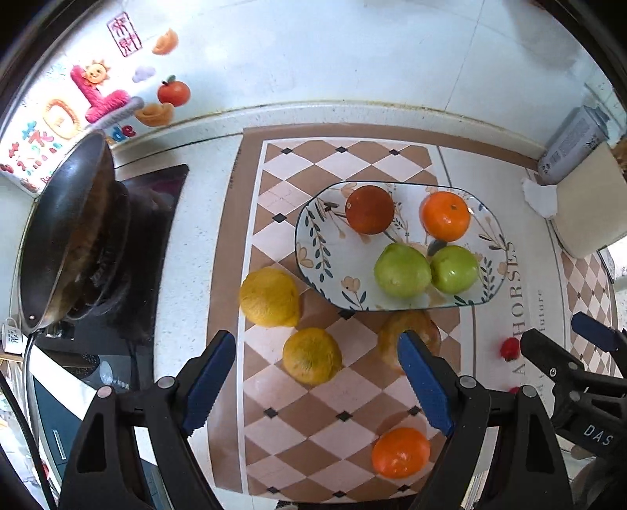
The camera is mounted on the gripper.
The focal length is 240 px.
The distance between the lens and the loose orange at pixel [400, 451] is 18.0cm.
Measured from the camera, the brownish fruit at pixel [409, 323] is 21.0cm away.
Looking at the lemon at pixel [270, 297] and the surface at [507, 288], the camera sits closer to the lemon at pixel [270, 297].
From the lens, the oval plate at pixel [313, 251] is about 27.6cm away.
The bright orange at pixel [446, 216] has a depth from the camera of 24.1cm.
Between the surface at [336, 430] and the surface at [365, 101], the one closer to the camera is the surface at [336, 430].
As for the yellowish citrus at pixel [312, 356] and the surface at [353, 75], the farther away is the surface at [353, 75].
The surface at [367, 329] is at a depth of 26.3cm.
